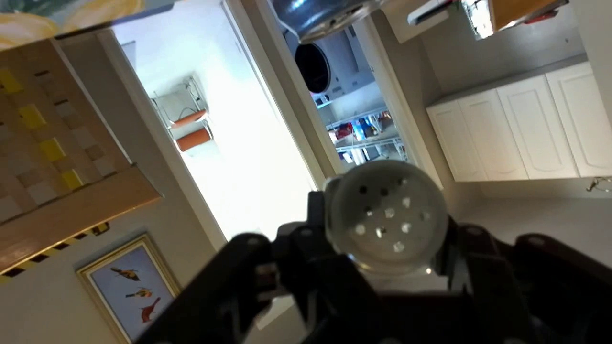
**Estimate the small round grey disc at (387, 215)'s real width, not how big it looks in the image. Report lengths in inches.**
approximately 1.8 inches

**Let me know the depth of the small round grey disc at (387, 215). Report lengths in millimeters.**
approximately 134 millimeters

